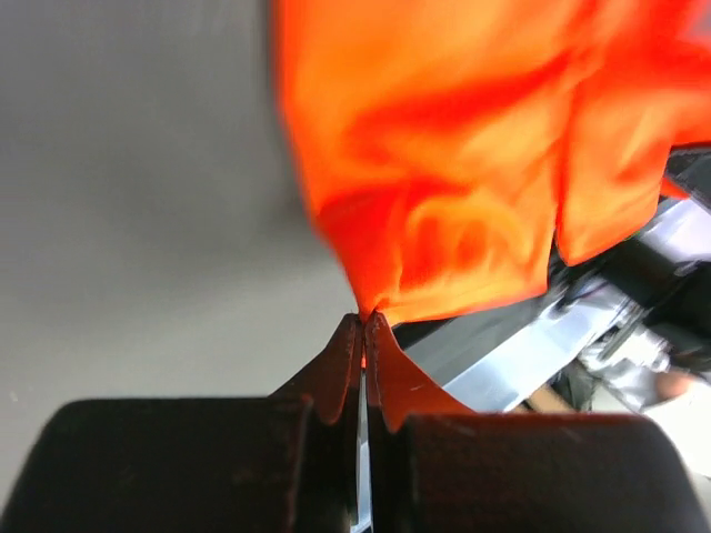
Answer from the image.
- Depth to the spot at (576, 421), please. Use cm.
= 3.2
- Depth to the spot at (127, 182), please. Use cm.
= 10.7
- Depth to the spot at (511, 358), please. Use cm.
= 50.7
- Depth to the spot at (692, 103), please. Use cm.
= 20.6
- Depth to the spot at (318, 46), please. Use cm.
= 11.0
